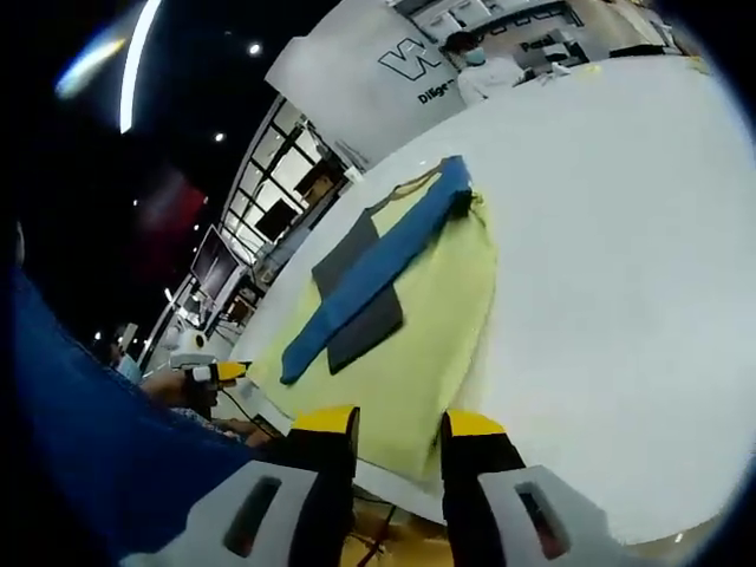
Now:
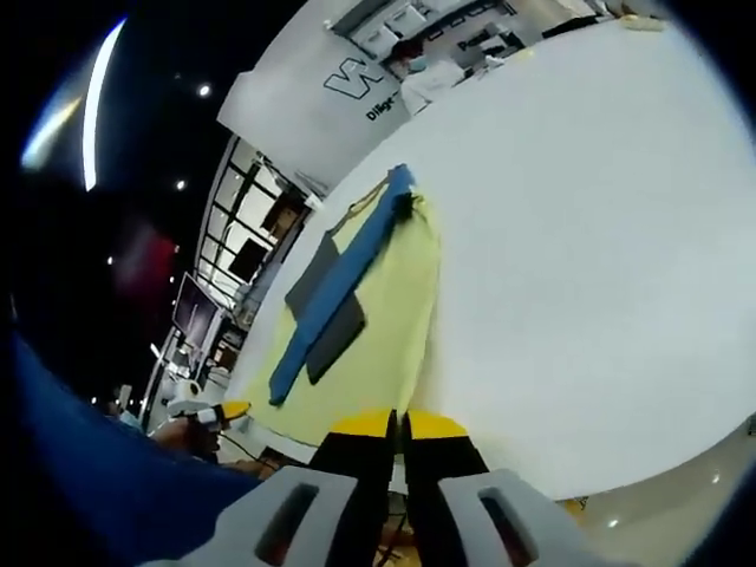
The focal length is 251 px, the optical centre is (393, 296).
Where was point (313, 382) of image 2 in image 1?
[333, 371]
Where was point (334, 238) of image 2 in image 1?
[374, 217]
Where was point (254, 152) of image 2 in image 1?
[298, 116]
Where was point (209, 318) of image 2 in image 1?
[228, 272]
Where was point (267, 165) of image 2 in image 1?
[310, 130]
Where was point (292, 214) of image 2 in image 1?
[328, 182]
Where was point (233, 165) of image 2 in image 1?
[275, 126]
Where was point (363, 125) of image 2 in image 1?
[413, 107]
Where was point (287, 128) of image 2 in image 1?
[336, 97]
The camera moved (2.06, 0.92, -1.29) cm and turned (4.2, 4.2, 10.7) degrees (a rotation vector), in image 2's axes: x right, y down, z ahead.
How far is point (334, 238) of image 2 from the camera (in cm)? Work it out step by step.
Same point in image 1: (374, 217)
Lens distortion: small
With the camera's turn undone = (374, 217) rotated by (-4.2, -4.2, -10.7) degrees = (343, 243)
Parallax in x = 343 - 334 = 9 px, too small to triangulate
Estimated depth ≈ 48.1 cm
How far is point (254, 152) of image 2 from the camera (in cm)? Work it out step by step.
Same point in image 1: (298, 116)
Lens distortion: too large to triangulate
Estimated depth ≈ 311.1 cm
